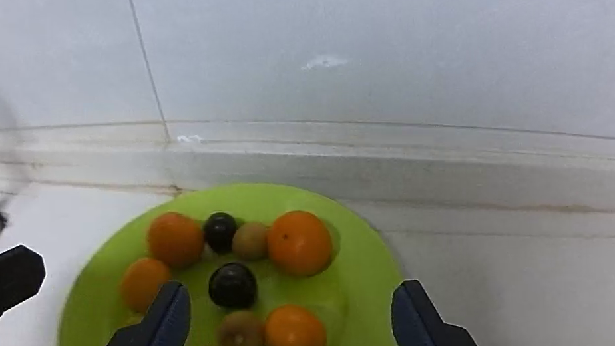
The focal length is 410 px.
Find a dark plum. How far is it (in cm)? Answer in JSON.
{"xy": [232, 285], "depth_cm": 23.7}
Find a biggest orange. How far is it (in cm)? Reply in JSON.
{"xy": [299, 243], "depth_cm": 24.6}
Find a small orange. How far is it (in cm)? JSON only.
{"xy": [294, 331], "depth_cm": 20.3}
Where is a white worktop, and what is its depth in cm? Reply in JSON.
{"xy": [585, 318], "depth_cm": 20.4}
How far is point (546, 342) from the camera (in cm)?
19.9
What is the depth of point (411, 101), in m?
0.275
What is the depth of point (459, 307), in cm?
23.3
